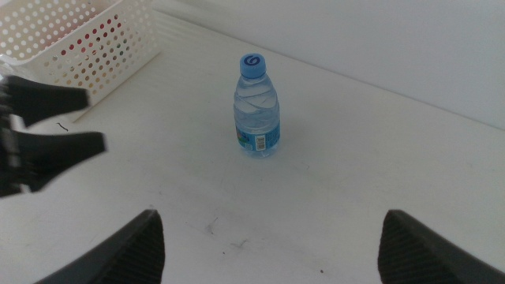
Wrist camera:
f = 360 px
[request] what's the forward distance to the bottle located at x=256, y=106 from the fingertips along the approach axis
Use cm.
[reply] 34.5
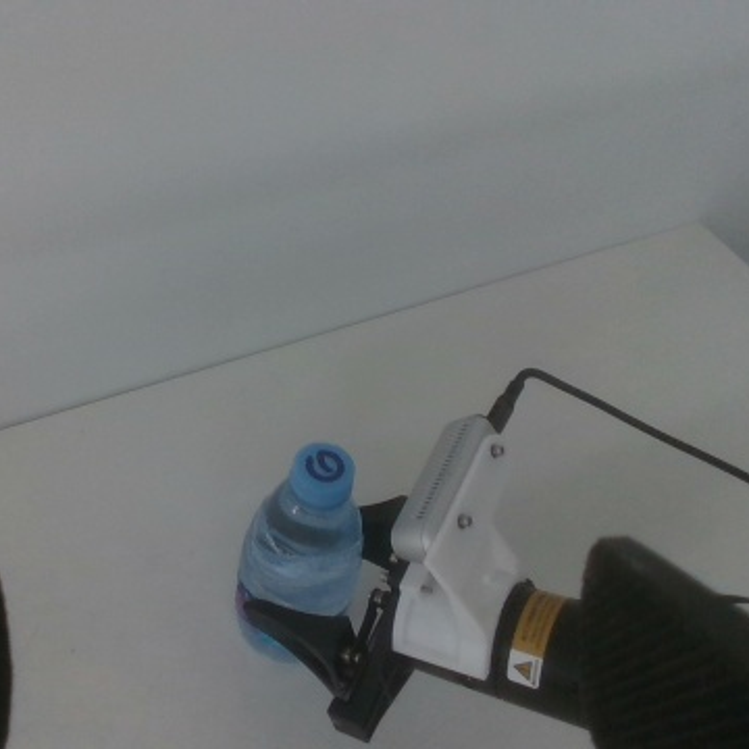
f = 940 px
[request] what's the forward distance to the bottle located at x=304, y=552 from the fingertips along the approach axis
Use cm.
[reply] 31.2
